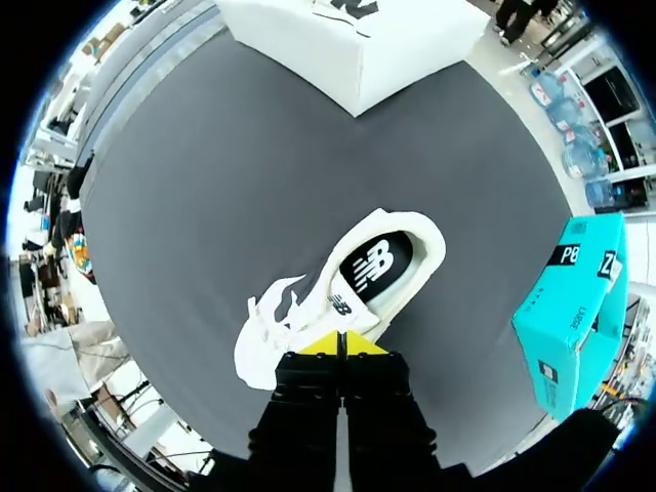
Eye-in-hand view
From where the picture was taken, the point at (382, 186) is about 25.9 cm away.
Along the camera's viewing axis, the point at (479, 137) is 25.7 cm out.
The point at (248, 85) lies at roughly 25.1 cm from the camera.
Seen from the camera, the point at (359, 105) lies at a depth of 22.5 cm.
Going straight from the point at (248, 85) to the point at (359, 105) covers 20.0 cm.
